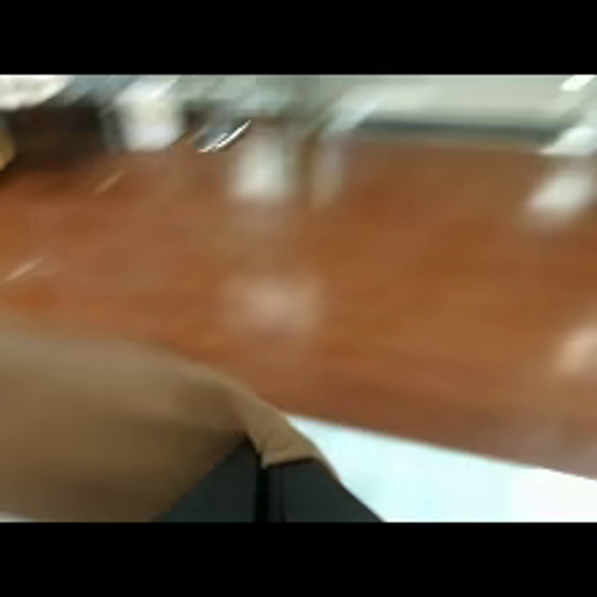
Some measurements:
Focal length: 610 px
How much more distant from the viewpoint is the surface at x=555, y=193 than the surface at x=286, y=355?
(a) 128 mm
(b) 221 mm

b

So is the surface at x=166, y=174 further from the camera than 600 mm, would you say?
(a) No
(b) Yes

b

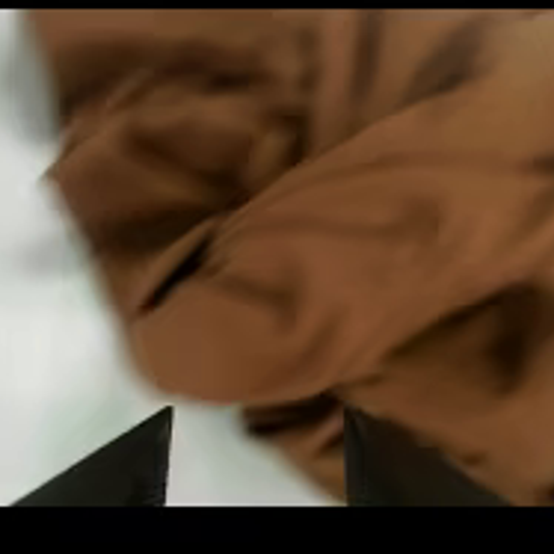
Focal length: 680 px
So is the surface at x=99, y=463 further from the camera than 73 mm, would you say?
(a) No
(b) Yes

b

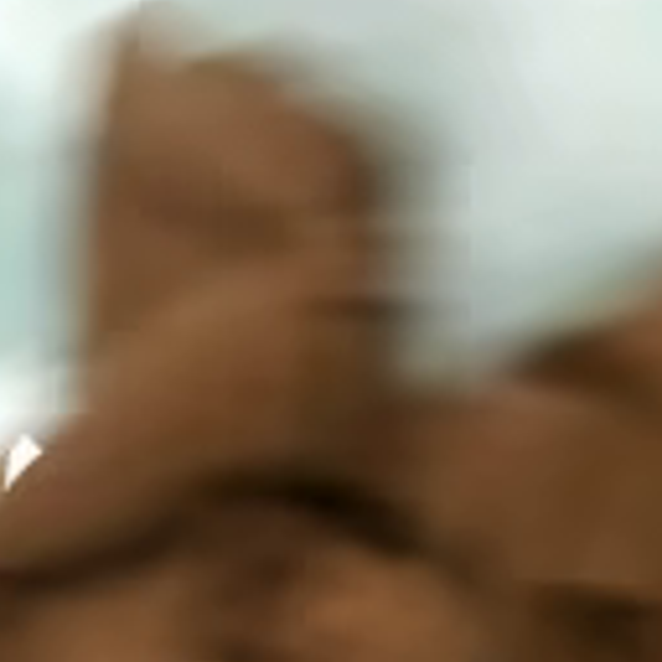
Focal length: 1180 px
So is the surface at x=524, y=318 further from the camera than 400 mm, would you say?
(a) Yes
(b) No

b

